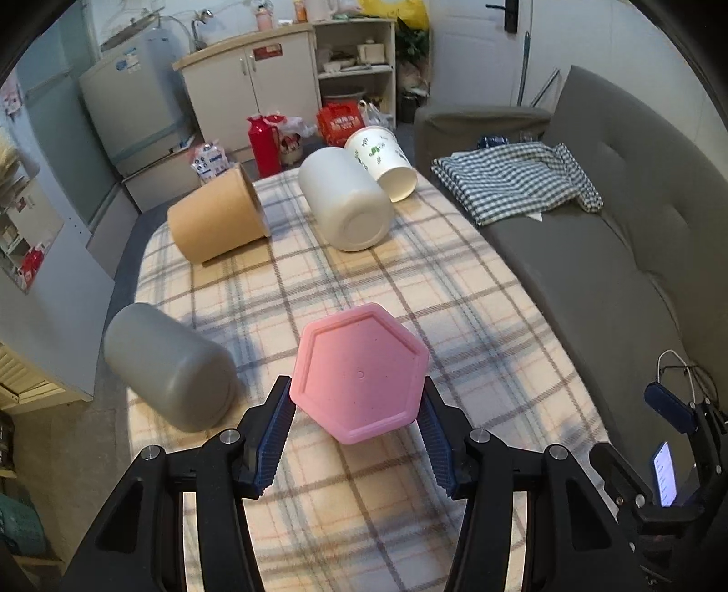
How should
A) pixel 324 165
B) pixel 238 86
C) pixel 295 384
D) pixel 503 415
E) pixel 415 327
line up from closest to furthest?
1. pixel 295 384
2. pixel 503 415
3. pixel 415 327
4. pixel 324 165
5. pixel 238 86

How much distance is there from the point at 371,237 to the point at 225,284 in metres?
0.153

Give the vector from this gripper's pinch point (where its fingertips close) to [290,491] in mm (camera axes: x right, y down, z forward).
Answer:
(-43, 89, 30)

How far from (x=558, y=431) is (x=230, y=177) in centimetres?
36.1

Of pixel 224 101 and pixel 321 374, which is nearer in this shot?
pixel 321 374

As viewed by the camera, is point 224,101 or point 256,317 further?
point 224,101

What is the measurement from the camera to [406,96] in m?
1.508

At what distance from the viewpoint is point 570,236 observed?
21.75 inches

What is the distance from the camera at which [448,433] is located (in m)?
0.078

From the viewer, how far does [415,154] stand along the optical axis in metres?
0.816

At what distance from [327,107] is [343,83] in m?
0.350

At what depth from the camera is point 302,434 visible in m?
0.183

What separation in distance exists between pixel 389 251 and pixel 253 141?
1.255 metres

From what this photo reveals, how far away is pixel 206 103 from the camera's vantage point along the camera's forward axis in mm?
1061

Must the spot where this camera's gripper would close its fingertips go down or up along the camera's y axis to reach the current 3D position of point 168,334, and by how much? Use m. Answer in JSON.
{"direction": "up", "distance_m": 0.020}

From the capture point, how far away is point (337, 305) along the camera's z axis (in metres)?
0.240

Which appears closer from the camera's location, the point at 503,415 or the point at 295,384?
the point at 295,384

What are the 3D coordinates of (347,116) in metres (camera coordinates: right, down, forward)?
(-0.030, -1.080, 1.282)

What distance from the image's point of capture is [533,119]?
68.4 centimetres

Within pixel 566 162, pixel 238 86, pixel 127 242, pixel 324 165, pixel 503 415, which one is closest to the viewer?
pixel 503 415

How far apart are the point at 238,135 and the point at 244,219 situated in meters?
1.528

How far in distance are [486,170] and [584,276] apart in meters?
0.398

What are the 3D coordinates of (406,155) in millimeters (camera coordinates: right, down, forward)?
(297, -866, 1357)

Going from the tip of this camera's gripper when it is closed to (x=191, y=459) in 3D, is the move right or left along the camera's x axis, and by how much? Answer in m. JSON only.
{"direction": "left", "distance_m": 0.050}

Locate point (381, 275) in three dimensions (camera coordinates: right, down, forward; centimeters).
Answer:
(2.6, -3.3, 25.3)

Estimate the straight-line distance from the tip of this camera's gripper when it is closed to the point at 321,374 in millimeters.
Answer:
35

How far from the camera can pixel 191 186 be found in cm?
135.8
